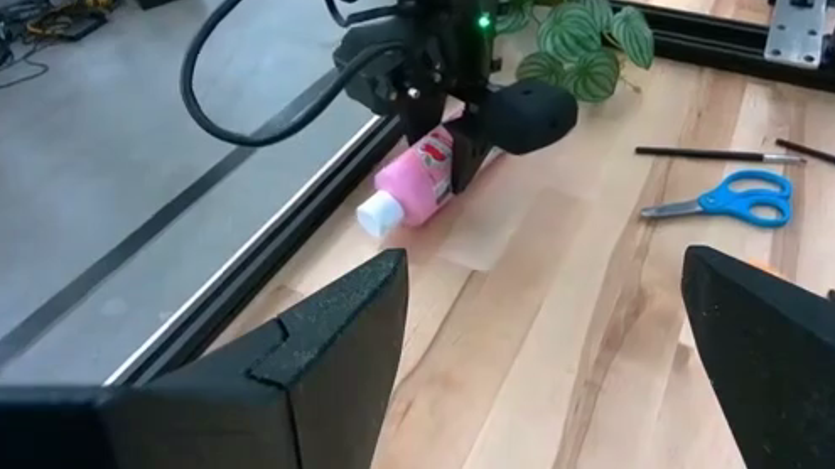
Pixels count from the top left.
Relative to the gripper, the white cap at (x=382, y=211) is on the left.
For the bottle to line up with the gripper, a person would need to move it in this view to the right.
